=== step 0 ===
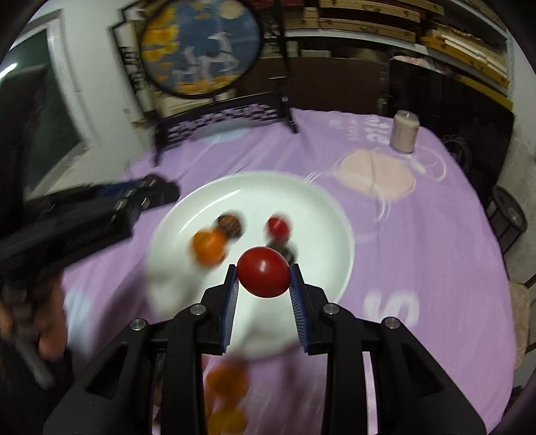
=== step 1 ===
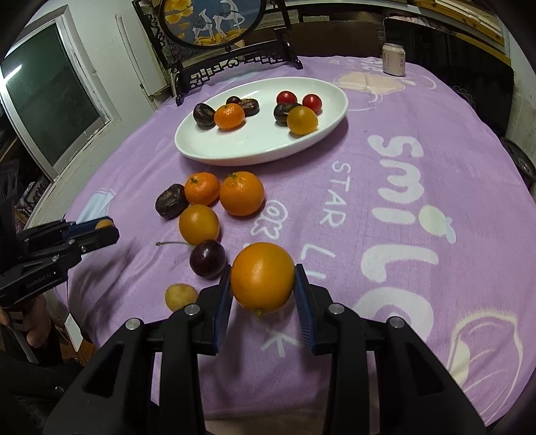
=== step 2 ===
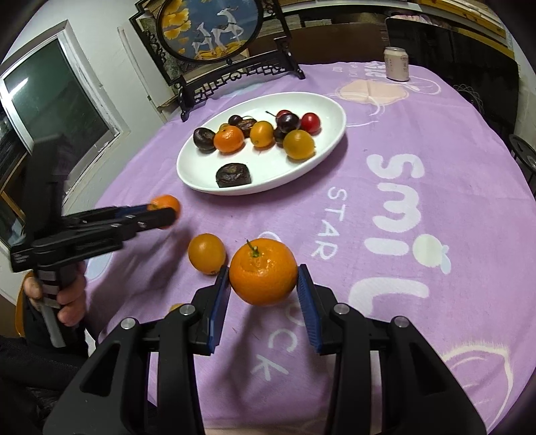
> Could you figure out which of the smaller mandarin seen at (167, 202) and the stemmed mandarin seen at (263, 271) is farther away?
the smaller mandarin
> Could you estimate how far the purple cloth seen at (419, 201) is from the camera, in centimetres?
approx. 16.3 cm
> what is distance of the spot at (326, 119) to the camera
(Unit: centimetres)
approx. 26.8 cm
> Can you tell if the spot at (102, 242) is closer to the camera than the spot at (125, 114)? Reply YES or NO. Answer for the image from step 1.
YES
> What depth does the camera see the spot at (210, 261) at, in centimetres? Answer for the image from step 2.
approx. 17.5 cm
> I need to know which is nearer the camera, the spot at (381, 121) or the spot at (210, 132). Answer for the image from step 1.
the spot at (381, 121)
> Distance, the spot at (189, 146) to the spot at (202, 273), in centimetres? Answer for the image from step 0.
approx. 38.4 cm
